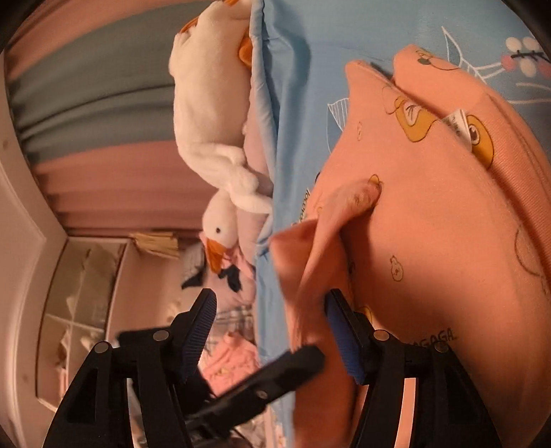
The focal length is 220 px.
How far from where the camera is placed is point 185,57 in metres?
0.31

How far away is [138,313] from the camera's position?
1262 millimetres

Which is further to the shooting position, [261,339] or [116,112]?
[116,112]

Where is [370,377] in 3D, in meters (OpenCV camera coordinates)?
(0.036, 0.057, 0.062)

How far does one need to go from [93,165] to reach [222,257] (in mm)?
1066

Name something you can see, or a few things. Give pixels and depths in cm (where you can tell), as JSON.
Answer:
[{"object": "white plush goose", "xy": [216, 134], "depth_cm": 41.4}, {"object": "garment", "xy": [432, 241]}]

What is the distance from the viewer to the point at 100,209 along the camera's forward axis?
3.862 feet

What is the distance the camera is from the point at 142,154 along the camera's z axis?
3.379 ft

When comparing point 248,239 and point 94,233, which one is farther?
point 94,233

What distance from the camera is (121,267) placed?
49.11 inches

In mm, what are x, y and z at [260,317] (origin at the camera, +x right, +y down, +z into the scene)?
(-36, 231, 513)

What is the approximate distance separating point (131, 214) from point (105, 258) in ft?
1.48

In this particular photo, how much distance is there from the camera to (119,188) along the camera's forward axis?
3.672 ft

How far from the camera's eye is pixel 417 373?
60 millimetres

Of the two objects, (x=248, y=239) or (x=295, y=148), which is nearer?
(x=295, y=148)

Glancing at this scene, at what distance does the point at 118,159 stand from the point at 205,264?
2.753ft

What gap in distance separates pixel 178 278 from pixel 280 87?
5.017 feet

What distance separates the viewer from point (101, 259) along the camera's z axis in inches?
50.69
